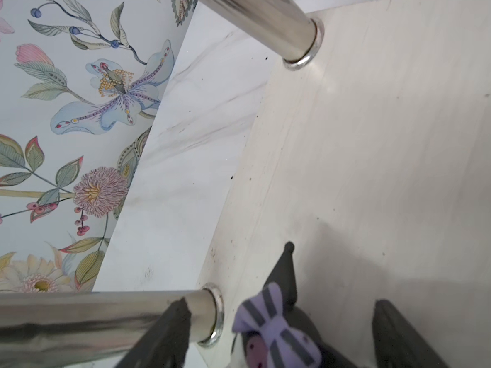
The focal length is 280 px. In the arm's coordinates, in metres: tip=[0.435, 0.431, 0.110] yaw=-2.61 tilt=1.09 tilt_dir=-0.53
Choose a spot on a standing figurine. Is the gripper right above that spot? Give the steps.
Standing figurine: pixel (274, 352)
Where the gripper would land: (275, 315)
Gap right in the image ≈ 0.005 m
Gap up in the image ≈ -0.009 m
Image right, in the arm's axes = (cos(yaw), sin(yaw)) = (cos(-2.61), sin(-2.61)) = (-0.862, -0.507)
Image up, in the arm's axes = (-sin(yaw), cos(yaw)) = (0.507, -0.862)
Move = gap right × image right + gap up × image up = 0.005 × (-0.862, -0.507) + (-0.009) × (0.507, -0.862) = (-0.009, 0.005) m
Goal = tip + move = (0.435, 0.431) + (-0.009, 0.005) = (0.426, 0.436) m
Length of the move = √((-0.009)² + 0.005²) = 0.010 m
Lined up (within 0.02 m)? 0.010 < 0.02, so yes
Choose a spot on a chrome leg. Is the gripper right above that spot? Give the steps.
Chrome leg: pixel (63, 322)
Where the gripper would land: (275, 315)
Gap right in the image ≈ -0.071 m
Gap up in the image ≈ -0.002 m
Image right, in the arm's axes = (cos(yaw), sin(yaw)) = (cos(-2.61), sin(-2.61)) = (-0.862, -0.507)
Image up, in the arm's axes = (-sin(yaw), cos(yaw)) = (0.507, -0.862)
Move = gap right × image right + gap up × image up = -0.071 × (-0.862, -0.507) + (-0.002) × (0.507, -0.862) = (0.060, 0.038) m
Goal = tip + move = (0.435, 0.431) + (0.060, 0.038) = (0.495, 0.469) m
Length of the move = √(0.060² + 0.038²) = 0.071 m
Lined up (within 0.02 m)? 0.071 ≥ 0.02, so no
